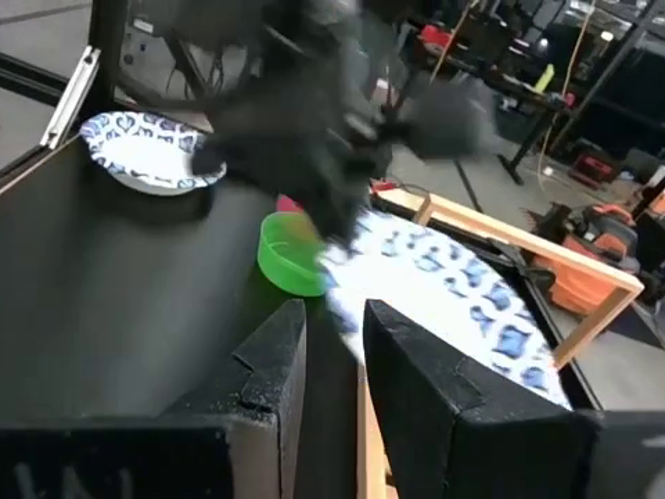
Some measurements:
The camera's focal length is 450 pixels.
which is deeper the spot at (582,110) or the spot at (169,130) the spot at (582,110)
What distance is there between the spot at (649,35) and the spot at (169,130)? 565.6 cm
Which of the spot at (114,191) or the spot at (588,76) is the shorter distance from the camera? the spot at (114,191)
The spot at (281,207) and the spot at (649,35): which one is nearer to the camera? the spot at (281,207)
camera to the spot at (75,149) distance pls 59.1 cm
